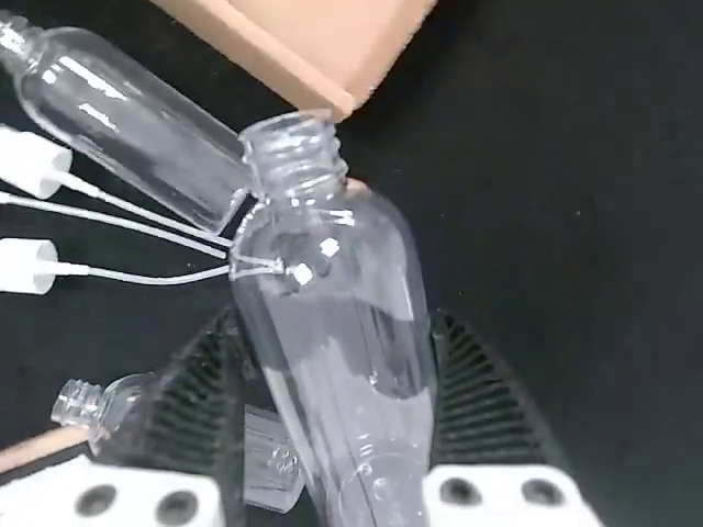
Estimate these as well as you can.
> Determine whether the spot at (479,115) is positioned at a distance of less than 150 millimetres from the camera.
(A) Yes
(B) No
(B)
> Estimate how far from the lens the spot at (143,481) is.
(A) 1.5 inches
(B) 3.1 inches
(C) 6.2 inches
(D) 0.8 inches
(B)
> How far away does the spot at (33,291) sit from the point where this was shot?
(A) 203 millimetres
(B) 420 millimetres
(A)
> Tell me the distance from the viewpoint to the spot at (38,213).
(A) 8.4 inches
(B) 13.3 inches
(A)
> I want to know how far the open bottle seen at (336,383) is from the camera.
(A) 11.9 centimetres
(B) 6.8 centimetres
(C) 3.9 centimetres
(A)
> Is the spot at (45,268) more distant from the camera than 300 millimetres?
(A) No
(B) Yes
(A)
